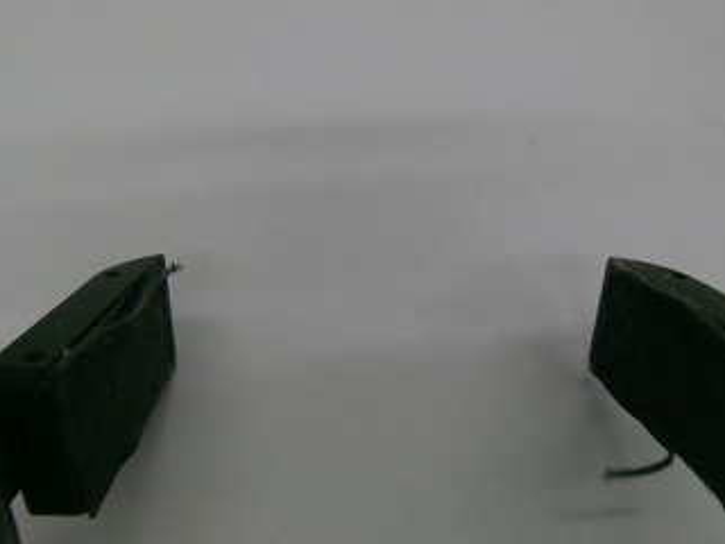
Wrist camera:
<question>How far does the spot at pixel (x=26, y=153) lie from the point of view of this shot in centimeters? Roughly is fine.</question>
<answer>14</answer>
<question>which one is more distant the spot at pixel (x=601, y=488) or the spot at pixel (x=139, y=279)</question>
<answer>spot at pixel (x=601, y=488)</answer>
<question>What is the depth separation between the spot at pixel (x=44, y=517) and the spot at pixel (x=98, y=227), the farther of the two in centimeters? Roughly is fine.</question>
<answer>3</answer>
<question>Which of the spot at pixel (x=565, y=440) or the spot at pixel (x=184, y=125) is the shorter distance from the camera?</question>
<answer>spot at pixel (x=565, y=440)</answer>
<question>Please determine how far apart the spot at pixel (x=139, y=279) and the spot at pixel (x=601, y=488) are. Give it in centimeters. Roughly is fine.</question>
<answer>11</answer>
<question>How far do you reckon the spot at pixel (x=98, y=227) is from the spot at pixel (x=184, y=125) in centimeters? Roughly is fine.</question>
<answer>4</answer>
